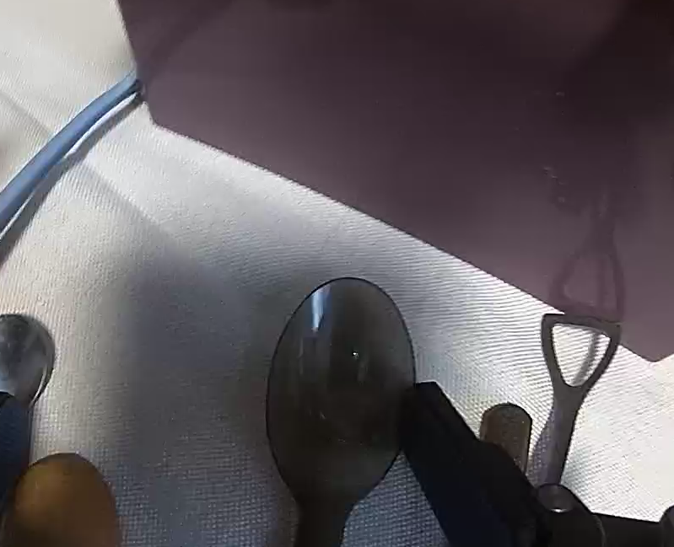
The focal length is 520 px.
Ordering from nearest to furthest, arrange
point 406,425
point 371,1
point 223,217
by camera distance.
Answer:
point 371,1
point 406,425
point 223,217

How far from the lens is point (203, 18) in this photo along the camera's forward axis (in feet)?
0.343

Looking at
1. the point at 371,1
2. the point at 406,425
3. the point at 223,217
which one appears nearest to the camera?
the point at 371,1

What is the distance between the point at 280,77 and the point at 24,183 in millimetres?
81

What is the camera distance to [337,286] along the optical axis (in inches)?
4.84

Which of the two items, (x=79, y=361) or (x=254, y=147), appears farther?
(x=254, y=147)

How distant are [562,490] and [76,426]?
10.7 centimetres

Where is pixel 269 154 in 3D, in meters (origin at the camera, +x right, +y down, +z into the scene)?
(-0.018, -0.033, 0.143)

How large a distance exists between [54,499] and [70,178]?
9.4 centimetres

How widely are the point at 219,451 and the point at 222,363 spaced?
22mm

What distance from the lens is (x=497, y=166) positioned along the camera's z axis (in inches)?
4.24

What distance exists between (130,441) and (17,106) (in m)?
0.123

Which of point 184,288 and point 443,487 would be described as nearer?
point 443,487

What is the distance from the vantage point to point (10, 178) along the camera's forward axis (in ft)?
0.448

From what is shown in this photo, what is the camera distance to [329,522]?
0.106 metres

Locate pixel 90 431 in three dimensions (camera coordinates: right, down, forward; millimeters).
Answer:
(-57, 39, 111)

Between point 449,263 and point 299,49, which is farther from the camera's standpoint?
point 449,263

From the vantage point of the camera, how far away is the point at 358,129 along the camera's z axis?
0.387 feet

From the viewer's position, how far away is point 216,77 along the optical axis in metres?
0.122

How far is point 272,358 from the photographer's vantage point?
0.119 m

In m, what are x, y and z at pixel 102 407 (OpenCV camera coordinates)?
(-0.055, 0.033, 0.113)

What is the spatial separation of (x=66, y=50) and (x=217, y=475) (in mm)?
160

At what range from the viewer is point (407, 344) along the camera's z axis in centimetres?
12.4
